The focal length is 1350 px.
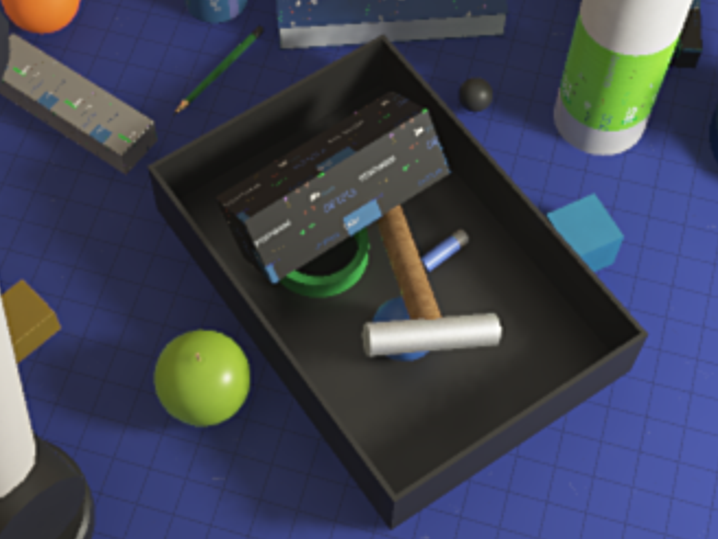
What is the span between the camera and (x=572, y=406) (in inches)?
46.12

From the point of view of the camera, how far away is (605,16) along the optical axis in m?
1.145

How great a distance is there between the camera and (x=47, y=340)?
1.202 meters

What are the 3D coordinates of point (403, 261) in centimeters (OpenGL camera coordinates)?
(3.8, 0.6, -115.9)

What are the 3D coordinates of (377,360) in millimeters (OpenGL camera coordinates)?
(16, -81, -1196)

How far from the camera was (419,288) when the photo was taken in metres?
1.136

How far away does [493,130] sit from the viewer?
131.8 cm

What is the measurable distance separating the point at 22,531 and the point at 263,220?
327 mm

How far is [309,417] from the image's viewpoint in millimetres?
1167

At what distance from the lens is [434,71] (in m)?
1.351

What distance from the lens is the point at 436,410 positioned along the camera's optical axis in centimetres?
117.5
